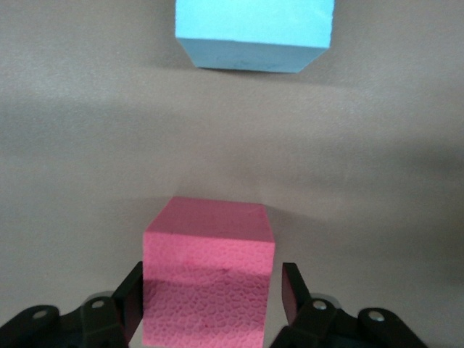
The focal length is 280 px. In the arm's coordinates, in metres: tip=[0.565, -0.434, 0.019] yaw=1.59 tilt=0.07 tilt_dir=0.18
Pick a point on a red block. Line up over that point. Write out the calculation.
Red block: pixel (209, 275)
Going straight down, the gripper lands at: (216, 283)
Error right in the image ≈ -0.001 m
Error up in the image ≈ 0.023 m
Image right, in the arm's axes = (cos(yaw), sin(yaw)) = (cos(1.59), sin(1.59)) = (-0.019, 1.000)
Image up, in the arm's axes = (-sin(yaw), cos(yaw)) = (-1.000, -0.019)
Move = error right × image right + error up × image up = -0.001 × (-0.019, 1.000) + 0.023 × (-1.000, -0.019) = (-0.023, -0.001) m
Target = tip + move = (0.565, -0.434) + (-0.023, -0.001) = (0.542, -0.435) m
Distance to move = √((-0.023)² + (-0.001)²) = 0.023 m
Lined up already (within 0.02 m)? 0.023 ≥ 0.02, so no
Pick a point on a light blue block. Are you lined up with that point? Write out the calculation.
Light blue block: pixel (254, 32)
Going straight down, the gripper lands at: (216, 283)
Error right in the image ≈ 0.020 m
Error up in the image ≈ 0.126 m
Image right, in the arm's axes = (cos(yaw), sin(yaw)) = (cos(1.59), sin(1.59)) = (-0.019, 1.000)
Image up, in the arm's axes = (-sin(yaw), cos(yaw)) = (-1.000, -0.019)
Move = error right × image right + error up × image up = 0.020 × (-0.019, 1.000) + 0.126 × (-1.000, -0.019) = (-0.126, 0.018) m
Target = tip + move = (0.565, -0.434) + (-0.126, 0.018) = (0.439, -0.416) m
Distance to move = √((-0.126)² + 0.018²) = 0.127 m
Lined up (within 0.02 m)? 0.127 ≥ 0.02, so no
